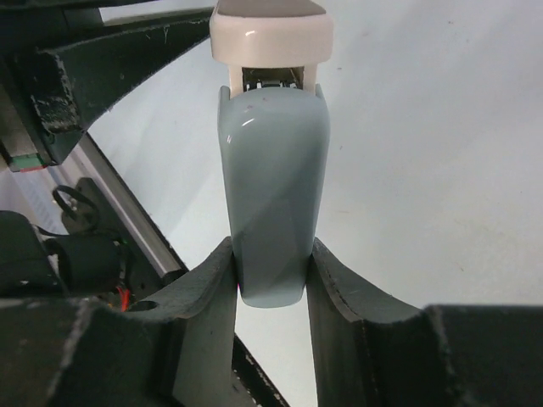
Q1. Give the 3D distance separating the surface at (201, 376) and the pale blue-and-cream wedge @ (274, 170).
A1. Roughly 0.052 m

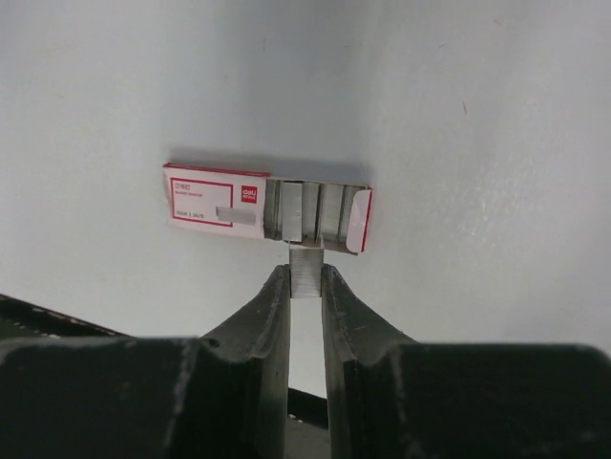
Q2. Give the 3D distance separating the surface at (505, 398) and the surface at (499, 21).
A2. Roughly 0.201 m

